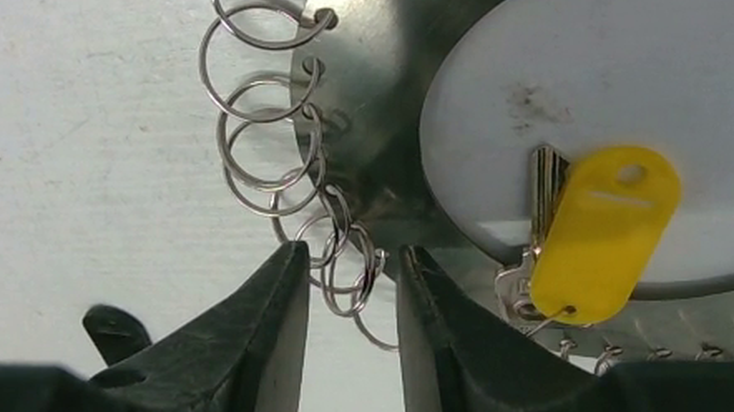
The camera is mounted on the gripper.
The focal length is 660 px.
Input: To center the gripper on the yellow key at pixel (621, 195), go left or right?
Output: right
